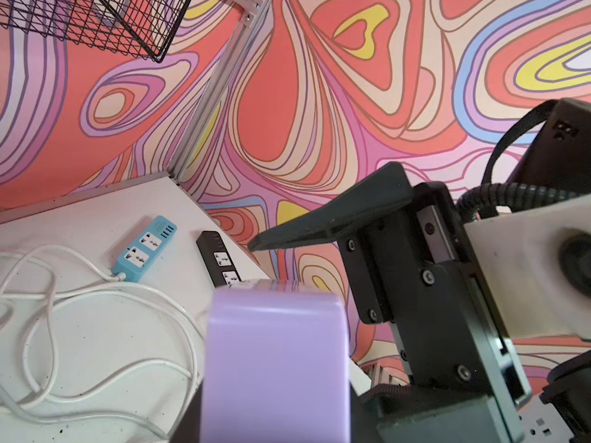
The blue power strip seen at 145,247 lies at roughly 57 centimetres from the camera.
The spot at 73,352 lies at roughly 41 centimetres from the camera.
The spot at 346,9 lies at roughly 63 centimetres from the camera.
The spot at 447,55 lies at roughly 60 centimetres from the camera.
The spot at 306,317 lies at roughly 7 centimetres from the camera.
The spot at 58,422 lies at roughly 36 centimetres from the camera.
